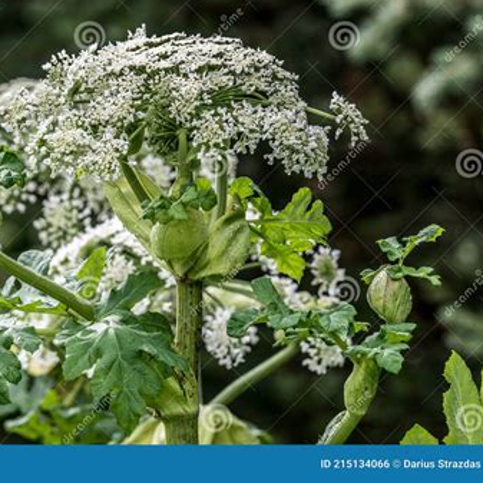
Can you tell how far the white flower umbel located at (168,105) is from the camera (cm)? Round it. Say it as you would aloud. One hundred eighty-one centimetres
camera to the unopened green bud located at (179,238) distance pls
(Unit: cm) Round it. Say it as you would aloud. One hundred eighty centimetres
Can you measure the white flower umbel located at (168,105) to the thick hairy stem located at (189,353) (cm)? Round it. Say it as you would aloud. Twenty-seven centimetres
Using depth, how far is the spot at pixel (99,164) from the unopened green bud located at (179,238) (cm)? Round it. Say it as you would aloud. Eleven centimetres
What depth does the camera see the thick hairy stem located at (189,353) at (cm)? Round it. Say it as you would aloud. One hundred eighty-six centimetres
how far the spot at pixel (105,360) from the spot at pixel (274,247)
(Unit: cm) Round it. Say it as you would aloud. Thirty centimetres
